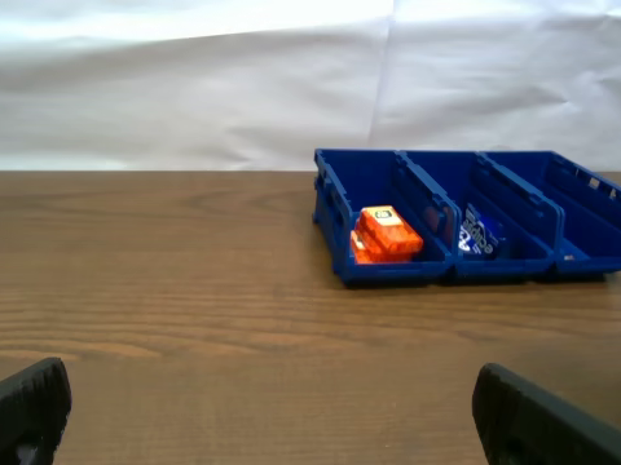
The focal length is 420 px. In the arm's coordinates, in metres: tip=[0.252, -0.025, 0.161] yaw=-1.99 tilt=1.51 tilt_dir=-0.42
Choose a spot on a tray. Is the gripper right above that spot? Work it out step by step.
Tray: pixel (401, 270)
Where the gripper would land: below the image
Offset right in the image ≈ 0.116 m
Offset up in the image ≈ 0.249 m
Image right, in the arm's axes = (cos(yaw), sin(yaw)) = (cos(-1.99), sin(-1.99)) = (-0.407, -0.913)
Image up, in the arm's axes = (-sin(yaw), cos(yaw)) = (0.913, -0.407)
Move = offset right × image right + offset up × image up = 0.116 × (-0.407, -0.913) + 0.249 × (0.913, -0.407) = (0.180, -0.207) m
New position = tip + move = (0.252, -0.025) + (0.180, -0.207) = (0.432, -0.232) m
Distance to move = √(0.180² + (-0.207)²) = 0.274 m
Lined up (within 0.02 m)? 0.274 ≥ 0.02, so no
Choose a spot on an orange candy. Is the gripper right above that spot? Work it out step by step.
Orange candy: pixel (388, 233)
Where the gripper would land: below the image
Offset right in the image ≈ 0.106 m
Offset up in the image ≈ 0.280 m
Image right, in the arm's axes = (cos(yaw), sin(yaw)) = (cos(-1.99), sin(-1.99)) = (-0.407, -0.913)
Image up, in the arm's axes = (-sin(yaw), cos(yaw)) = (0.913, -0.407)
Move = offset right × image right + offset up × image up = 0.106 × (-0.407, -0.913) + 0.280 × (0.913, -0.407) = (0.212, -0.211) m
New position = tip + move = (0.252, -0.025) + (0.212, -0.211) = (0.464, -0.236) m
Distance to move = √(0.212² + (-0.211)²) = 0.299 m
Lined up (within 0.02 m)? 0.299 ≥ 0.02, so no
